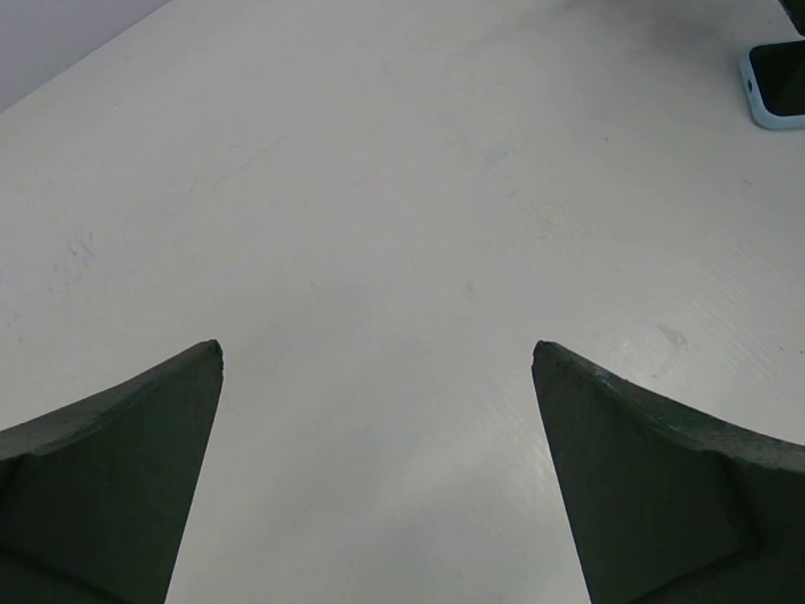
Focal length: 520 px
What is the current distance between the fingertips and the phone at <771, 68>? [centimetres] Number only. 41.5
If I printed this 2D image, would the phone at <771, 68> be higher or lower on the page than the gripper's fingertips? higher
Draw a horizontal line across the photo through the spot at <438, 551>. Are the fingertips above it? yes
